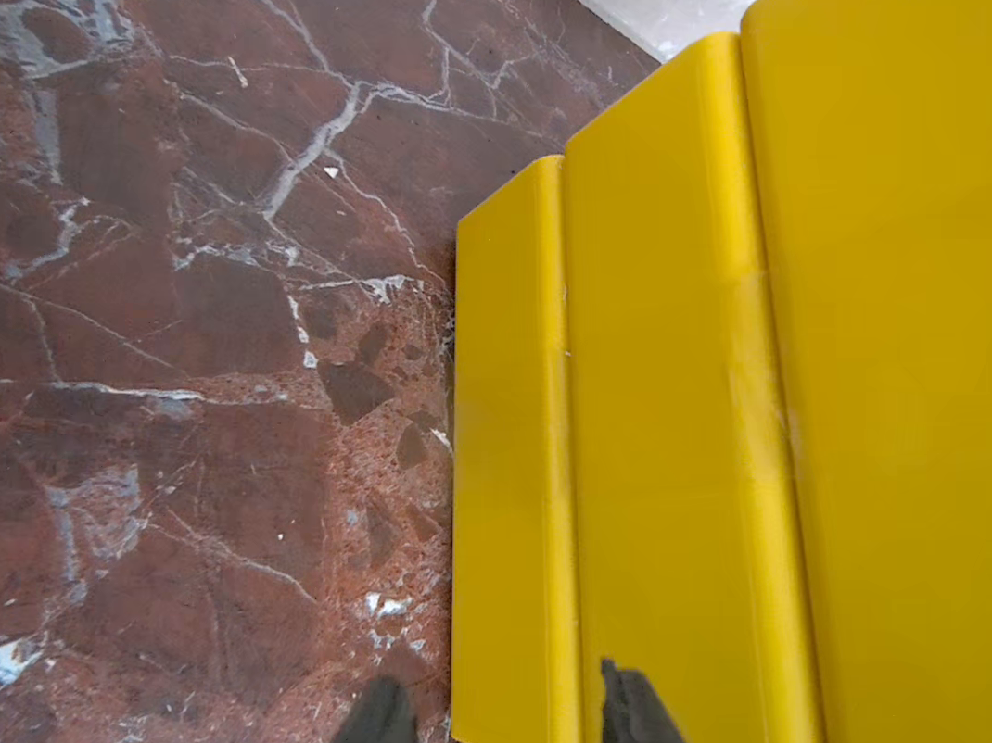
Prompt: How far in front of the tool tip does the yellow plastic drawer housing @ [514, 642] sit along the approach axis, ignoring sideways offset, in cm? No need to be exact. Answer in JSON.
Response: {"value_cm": 9}

